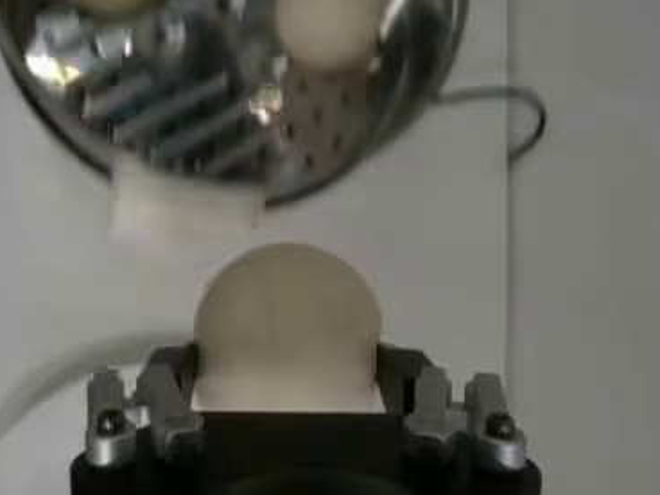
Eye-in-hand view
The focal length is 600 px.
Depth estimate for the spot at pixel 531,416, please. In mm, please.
577 mm
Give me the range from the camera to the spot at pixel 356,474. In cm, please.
14.3 cm
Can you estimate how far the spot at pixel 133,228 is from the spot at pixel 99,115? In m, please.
0.087 m
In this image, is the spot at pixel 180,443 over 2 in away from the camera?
yep
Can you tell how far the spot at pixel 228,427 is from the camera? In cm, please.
16.0 cm
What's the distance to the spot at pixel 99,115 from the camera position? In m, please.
0.353 m
